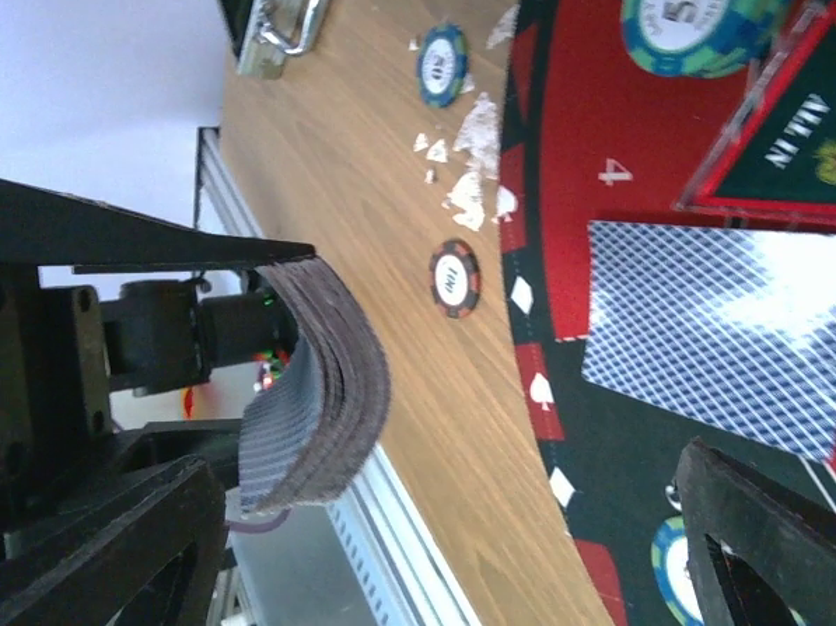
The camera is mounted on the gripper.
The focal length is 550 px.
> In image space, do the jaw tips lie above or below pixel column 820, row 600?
The jaw tips appear above pixel column 820, row 600 in the photo.
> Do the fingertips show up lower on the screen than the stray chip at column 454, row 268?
Yes.
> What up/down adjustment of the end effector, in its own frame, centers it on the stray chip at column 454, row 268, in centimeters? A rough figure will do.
You'd move 4 cm down.
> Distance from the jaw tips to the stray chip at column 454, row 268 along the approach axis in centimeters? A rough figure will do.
18 cm along the approach axis.
